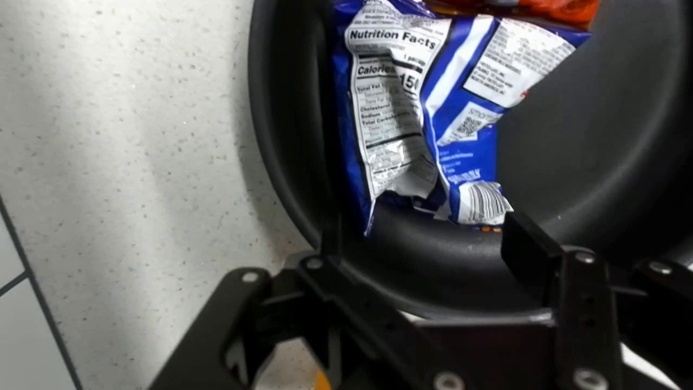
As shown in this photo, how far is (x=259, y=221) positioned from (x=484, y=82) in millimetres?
169

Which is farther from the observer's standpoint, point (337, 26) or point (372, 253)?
point (372, 253)

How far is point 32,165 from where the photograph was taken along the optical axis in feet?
0.841

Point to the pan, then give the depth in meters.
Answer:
(569,141), 0.254 meters

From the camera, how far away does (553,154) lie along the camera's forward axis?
0.256 m

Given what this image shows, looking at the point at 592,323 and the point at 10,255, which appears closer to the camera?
the point at 592,323

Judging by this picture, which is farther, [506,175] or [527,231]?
[506,175]

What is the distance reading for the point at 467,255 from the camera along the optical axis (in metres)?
0.275

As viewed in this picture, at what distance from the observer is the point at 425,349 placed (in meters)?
0.077

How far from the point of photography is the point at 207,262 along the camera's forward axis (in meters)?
0.284

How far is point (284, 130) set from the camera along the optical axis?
21.0 cm

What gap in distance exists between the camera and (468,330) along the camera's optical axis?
90 mm

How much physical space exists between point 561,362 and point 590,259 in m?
0.050

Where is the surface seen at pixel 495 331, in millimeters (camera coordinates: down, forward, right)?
(32, 90, 33)

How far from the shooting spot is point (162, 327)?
0.302m

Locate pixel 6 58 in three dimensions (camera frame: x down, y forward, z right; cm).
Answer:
(-7.8, 23.4, -20.3)

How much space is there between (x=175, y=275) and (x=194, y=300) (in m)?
0.024

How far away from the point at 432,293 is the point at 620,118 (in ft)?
0.528
